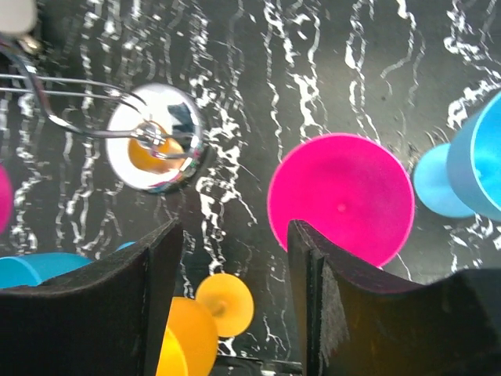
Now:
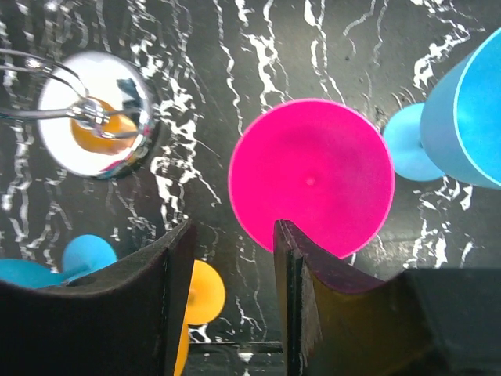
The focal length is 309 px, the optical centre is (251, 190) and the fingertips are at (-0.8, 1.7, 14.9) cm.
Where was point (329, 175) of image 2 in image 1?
[359, 203]
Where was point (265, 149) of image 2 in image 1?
[301, 174]
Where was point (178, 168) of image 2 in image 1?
[221, 188]
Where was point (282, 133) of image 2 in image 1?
[316, 161]
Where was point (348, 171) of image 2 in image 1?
[377, 201]
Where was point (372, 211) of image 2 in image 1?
[396, 238]
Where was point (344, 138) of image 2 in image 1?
[374, 170]
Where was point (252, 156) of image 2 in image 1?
[289, 179]
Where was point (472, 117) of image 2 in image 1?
[497, 157]
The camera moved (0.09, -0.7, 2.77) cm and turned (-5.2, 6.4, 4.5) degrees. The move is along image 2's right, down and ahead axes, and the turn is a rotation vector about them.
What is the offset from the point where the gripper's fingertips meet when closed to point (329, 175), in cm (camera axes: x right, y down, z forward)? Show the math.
Same point in image 1: (359, 203)
Lens distortion: small
Corrected for the turn = (359, 203) rotated by (5.2, -6.4, -4.5) degrees = (321, 168)
Disparity in x = 321 - 329 = -8 px, too small to triangulate
Estimated depth ≈ 20.6 cm
Right of the camera = (x - centre x) · depth / focal length = (329 - 251) · 20.6 / 309 = 5.2 cm
Down from the camera = (y - centre y) · depth / focal length = (175 - 190) · 20.6 / 309 = -1.0 cm
Offset = (right, down, depth) - fingertips = (5.2, -1.0, 20.6) - (-0.8, 1.7, 14.9) = (6.0, -2.7, 5.7) cm
Is that point where the fingertips would close? no
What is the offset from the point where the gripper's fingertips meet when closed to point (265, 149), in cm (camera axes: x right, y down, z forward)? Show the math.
Same point in image 1: (301, 174)
Lens distortion: small
Corrected for the turn = (301, 174) rotated by (5.2, -6.4, -4.5) degrees = (264, 143)
Disparity in y = 143 - 149 = -6 px, too small to triangulate
Estimated depth ≈ 18.6 cm
Right of the camera = (x - centre x) · depth / focal length = (265 - 251) · 18.6 / 309 = 0.8 cm
Down from the camera = (y - centre y) · depth / focal length = (149 - 190) · 18.6 / 309 = -2.5 cm
Offset = (right, down, depth) - fingertips = (0.8, -2.5, 18.6) - (-0.8, 1.7, 14.9) = (1.6, -4.2, 3.7) cm
Is that point where the fingertips would close? no
